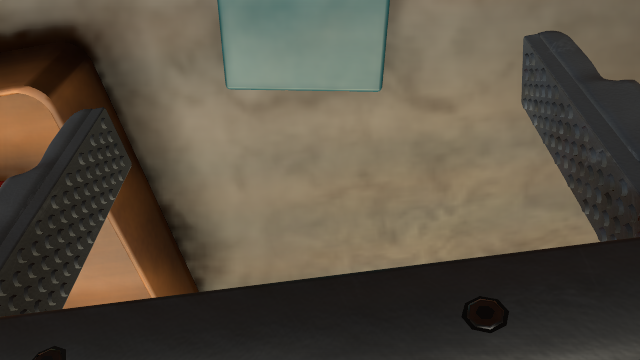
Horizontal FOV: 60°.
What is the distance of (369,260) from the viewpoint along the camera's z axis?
0.29 m

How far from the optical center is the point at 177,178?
26.0 cm

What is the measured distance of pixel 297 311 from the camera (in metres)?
0.06

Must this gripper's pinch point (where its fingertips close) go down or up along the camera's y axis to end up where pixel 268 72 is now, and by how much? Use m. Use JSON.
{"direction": "up", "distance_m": 0.021}

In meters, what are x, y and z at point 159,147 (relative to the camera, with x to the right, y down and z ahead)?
(-0.072, -0.015, 0.250)

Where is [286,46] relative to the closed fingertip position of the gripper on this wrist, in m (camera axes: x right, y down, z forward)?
(-0.010, -0.029, 0.057)

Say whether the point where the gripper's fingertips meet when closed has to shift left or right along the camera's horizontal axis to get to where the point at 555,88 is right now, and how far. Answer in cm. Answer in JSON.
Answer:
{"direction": "right", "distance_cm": 5.2}

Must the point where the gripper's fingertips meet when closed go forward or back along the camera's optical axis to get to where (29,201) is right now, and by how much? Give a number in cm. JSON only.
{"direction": "back", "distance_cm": 3.2}

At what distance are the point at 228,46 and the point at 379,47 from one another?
0.185 feet

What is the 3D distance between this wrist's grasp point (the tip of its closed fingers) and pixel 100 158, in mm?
57

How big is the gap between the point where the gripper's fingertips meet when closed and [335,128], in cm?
9.2

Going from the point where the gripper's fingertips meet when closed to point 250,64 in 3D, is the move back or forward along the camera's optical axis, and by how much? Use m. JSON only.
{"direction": "forward", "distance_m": 0.061}

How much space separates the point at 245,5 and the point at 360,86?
0.174ft

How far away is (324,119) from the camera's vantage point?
0.24 m

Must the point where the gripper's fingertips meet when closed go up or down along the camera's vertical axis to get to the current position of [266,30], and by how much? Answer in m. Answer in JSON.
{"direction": "up", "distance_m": 0.034}

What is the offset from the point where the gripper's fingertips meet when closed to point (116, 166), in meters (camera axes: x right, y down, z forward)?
(-0.053, 0.017, 0.001)

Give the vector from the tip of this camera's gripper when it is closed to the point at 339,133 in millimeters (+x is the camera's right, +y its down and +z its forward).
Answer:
(11, 0, 93)

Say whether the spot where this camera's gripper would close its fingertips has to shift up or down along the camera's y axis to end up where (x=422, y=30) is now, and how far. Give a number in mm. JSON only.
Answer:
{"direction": "up", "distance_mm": 38}

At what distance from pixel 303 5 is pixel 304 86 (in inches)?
1.26

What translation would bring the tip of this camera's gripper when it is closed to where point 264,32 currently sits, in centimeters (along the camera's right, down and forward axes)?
(-1.8, -3.4, 5.3)
